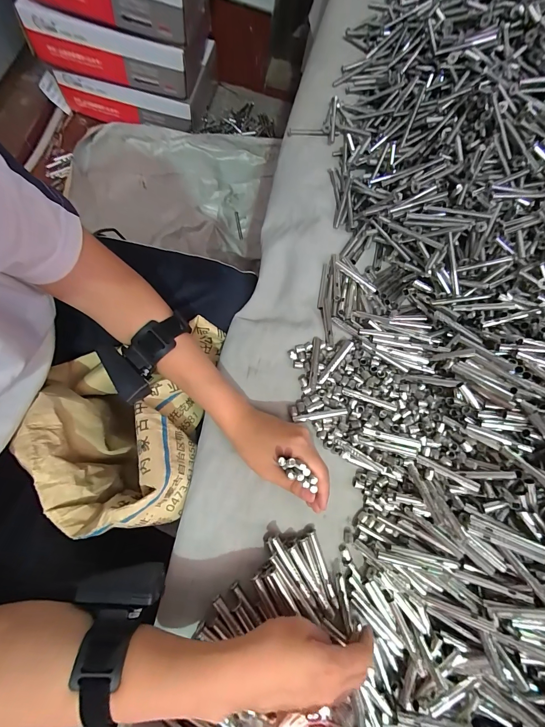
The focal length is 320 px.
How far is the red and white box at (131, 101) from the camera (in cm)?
92.9
